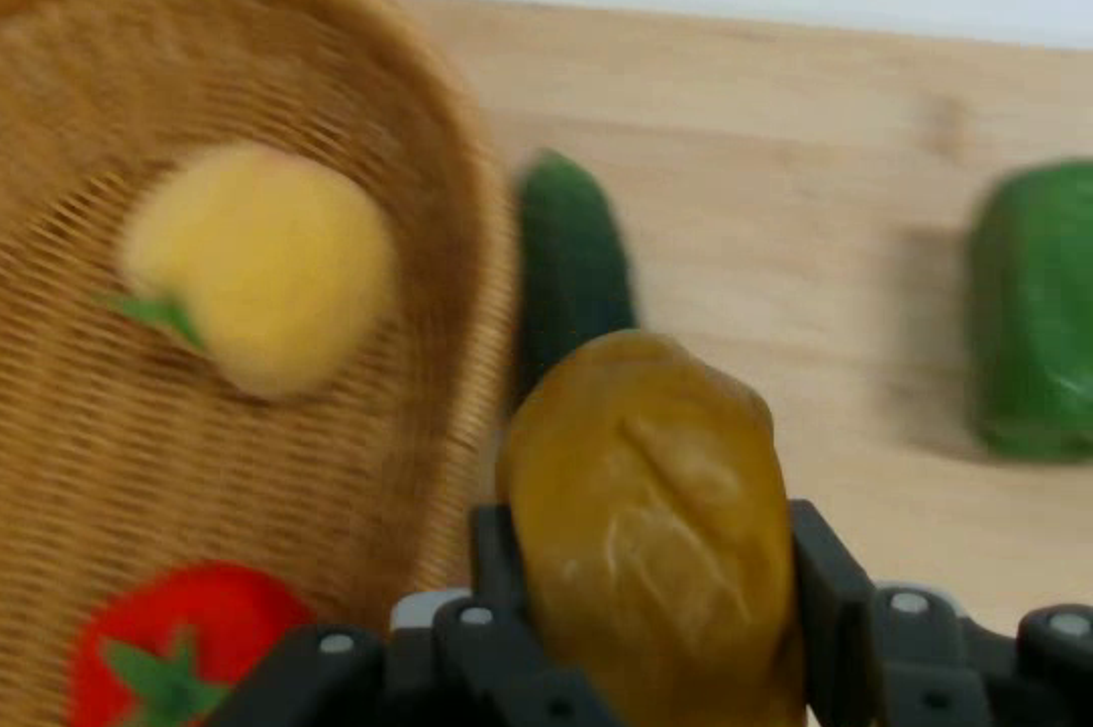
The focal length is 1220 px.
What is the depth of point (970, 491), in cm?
37.1
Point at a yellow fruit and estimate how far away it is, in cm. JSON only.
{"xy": [261, 263], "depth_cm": 34.9}
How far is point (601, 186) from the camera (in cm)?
38.8
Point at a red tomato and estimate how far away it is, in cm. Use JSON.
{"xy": [172, 677], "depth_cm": 32.4}
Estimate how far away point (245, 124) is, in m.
0.444
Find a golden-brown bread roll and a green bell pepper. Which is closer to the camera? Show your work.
Golden-brown bread roll: pixel (659, 542), depth ~ 17.1 cm
Green bell pepper: pixel (1035, 312), depth ~ 32.2 cm
Compare the depths: 17.1 < 32.2
Closer to the camera: golden-brown bread roll
